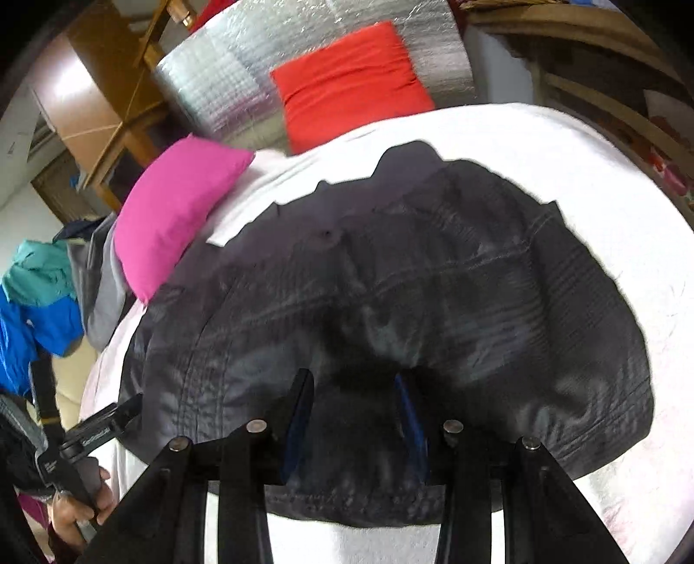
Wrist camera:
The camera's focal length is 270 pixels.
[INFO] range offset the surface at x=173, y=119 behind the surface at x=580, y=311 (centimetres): 59.6
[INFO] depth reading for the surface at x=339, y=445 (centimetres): 11.4
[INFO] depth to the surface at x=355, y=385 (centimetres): 12.8
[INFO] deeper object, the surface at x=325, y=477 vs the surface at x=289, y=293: surface at x=289, y=293
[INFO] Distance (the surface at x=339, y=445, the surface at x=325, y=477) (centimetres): 1.8
